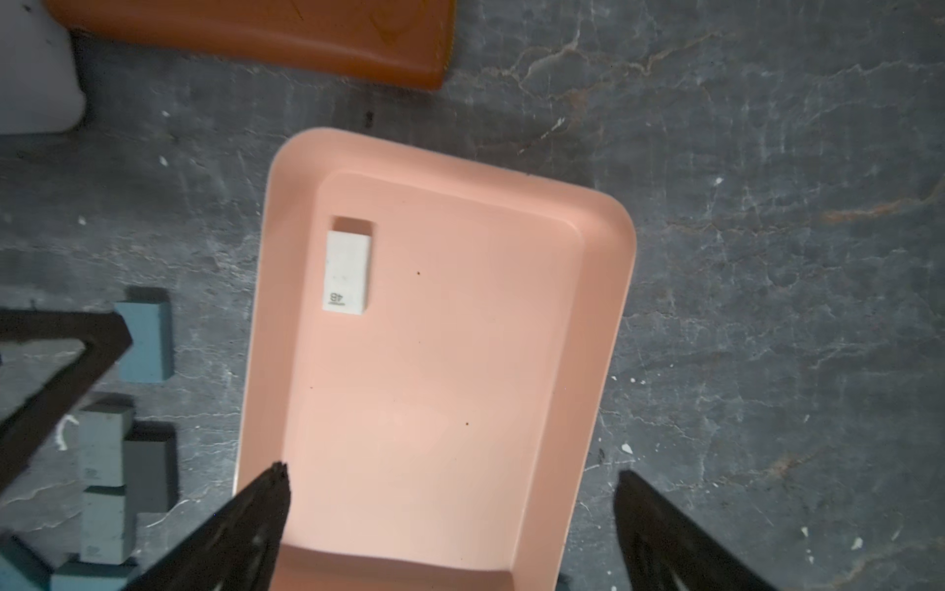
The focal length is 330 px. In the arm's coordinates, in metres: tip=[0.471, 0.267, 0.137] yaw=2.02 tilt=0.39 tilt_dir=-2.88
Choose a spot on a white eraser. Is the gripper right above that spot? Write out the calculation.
White eraser: at (349, 247)
Where the gripper would land: (444, 363)
Error right in the picture ≈ -0.056 m
Error up in the picture ≈ 0.069 m
Picture right, in the arm's axes = (cos(yaw), sin(yaw)) = (cos(2.02), sin(2.02)) = (-0.434, 0.901)
Picture up, in the arm's axes = (-sin(yaw), cos(yaw)) = (-0.901, -0.434)
Move = error right × picture right + error up × picture up = -0.056 × (-0.434, 0.901) + 0.069 × (-0.901, -0.434) = (-0.038, -0.080) m
Goal = tip + move = (0.471, 0.267) + (-0.038, -0.080) = (0.433, 0.187) m
Length of the move = √((-0.038)² + (-0.080)²) = 0.089 m
Lined up (within 0.02 m)? 0.089 ≥ 0.02, so no
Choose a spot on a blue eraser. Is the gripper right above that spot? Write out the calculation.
Blue eraser: at (145, 364)
Where the gripper would land: (444, 363)
Error right in the picture ≈ -0.175 m
Error up in the picture ≈ 0.005 m
Picture right, in the arm's axes = (cos(yaw), sin(yaw)) = (cos(2.02), sin(2.02)) = (-0.434, 0.901)
Picture up, in the arm's axes = (-sin(yaw), cos(yaw)) = (-0.901, -0.434)
Move = error right × picture right + error up × picture up = -0.175 × (-0.434, 0.901) + 0.005 × (-0.901, -0.434) = (0.071, -0.160) m
Goal = tip + move = (0.471, 0.267) + (0.071, -0.160) = (0.542, 0.107) m
Length of the move = √(0.071² + (-0.160)²) = 0.175 m
Lined up (within 0.02 m)? 0.175 ≥ 0.02, so no
